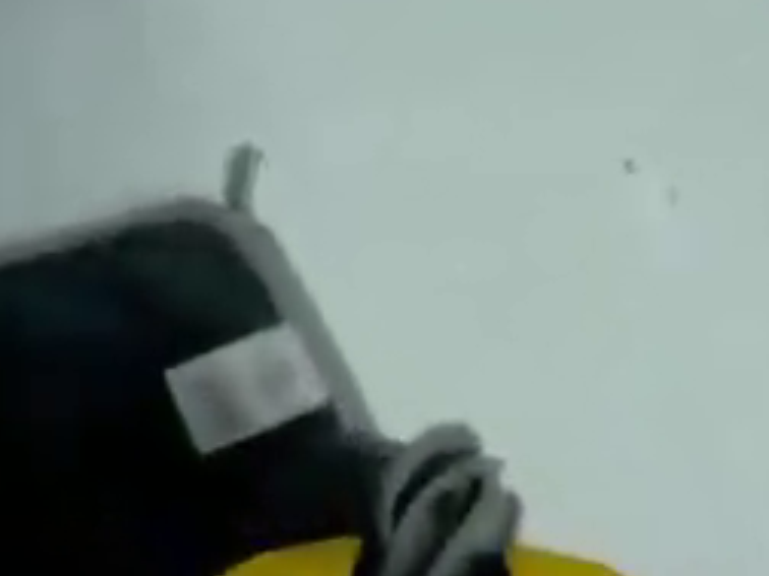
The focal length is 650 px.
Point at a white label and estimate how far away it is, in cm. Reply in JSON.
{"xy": [245, 394], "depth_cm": 20.2}
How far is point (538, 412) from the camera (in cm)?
27.1
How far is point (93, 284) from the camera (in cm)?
20.5
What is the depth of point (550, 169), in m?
0.34
